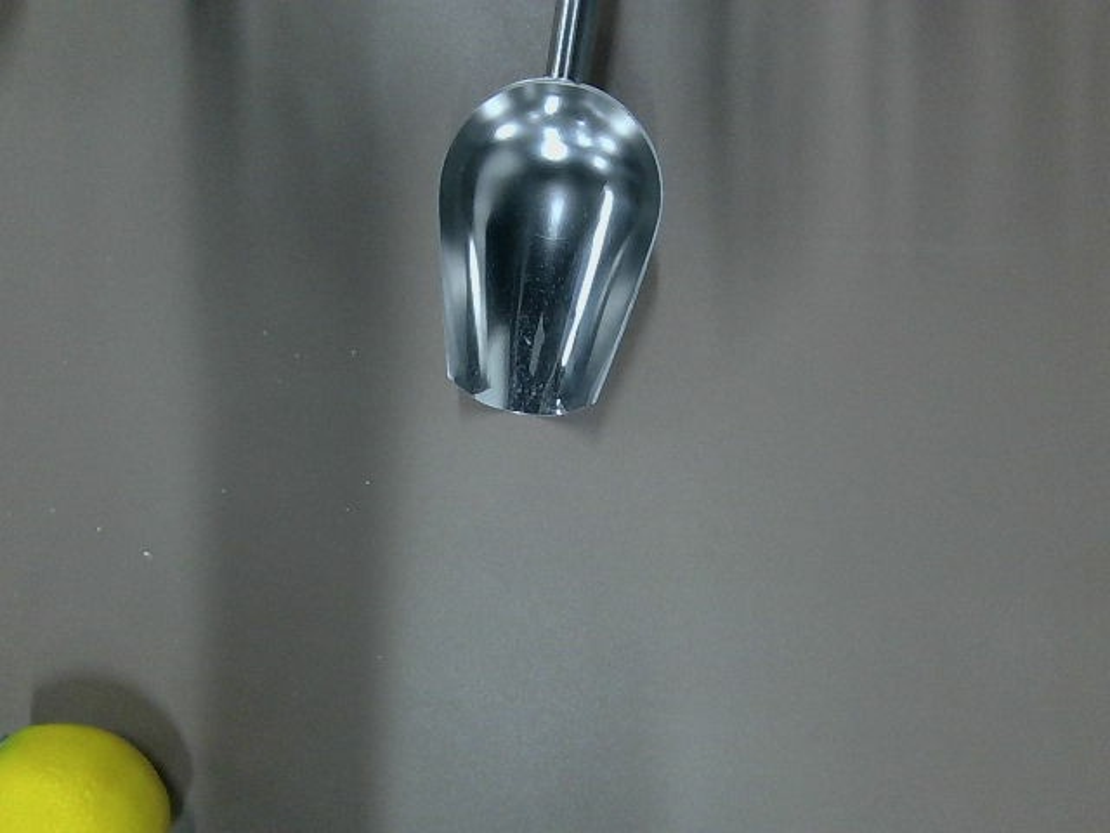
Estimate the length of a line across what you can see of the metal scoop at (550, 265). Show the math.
Real size ≈ 16.0 cm
Opposite edges: (550, 49), (550, 413)
Apparent size = 413 - 49 = 364 px
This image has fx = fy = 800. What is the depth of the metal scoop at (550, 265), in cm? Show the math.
Distance from the camera = focal length × real size / apparent size = 800 × 16.0 / 364 = 35.2 cm
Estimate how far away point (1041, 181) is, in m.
0.383
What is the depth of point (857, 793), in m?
0.404
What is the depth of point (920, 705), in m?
0.400
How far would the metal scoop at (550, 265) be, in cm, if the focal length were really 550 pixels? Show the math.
Distance from the camera = focal length × real size / apparent size = 550 × 16.0 / 364 = 24.2 cm
